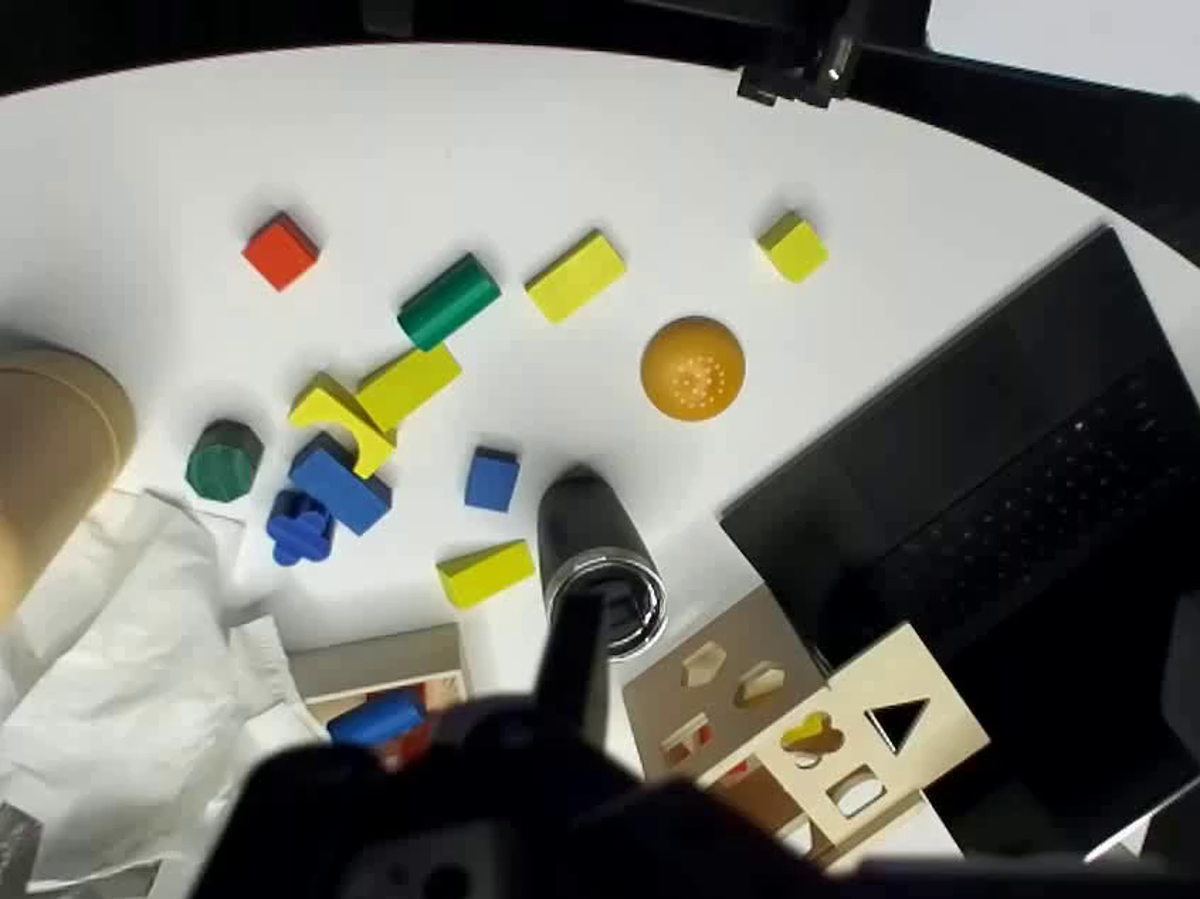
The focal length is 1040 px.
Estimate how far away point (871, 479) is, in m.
0.757
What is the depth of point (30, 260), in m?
0.590
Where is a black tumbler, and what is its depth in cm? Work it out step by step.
Position in the image: (596, 557)
Opposite edges: (545, 590), (642, 542)
Span in the image = sqrt((642 - 545)**2 + (590 - 542)**2) = 108 px
Real span ~ 6.6 cm
Distance from the camera = focal length * real span / span in the image = 1040 * 6.6 / 108 = 63.6 cm
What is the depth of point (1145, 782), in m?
0.657
